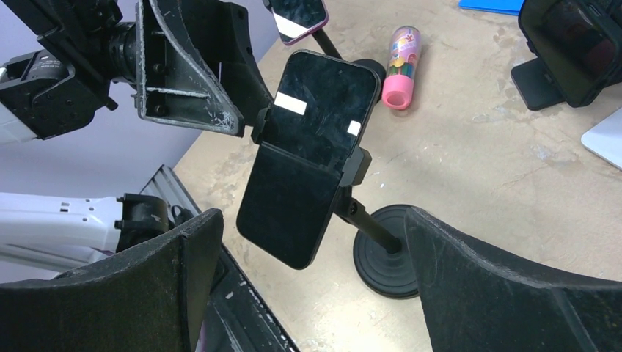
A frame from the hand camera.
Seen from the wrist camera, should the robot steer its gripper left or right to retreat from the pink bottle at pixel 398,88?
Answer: left
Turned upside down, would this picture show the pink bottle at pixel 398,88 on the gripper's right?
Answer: no
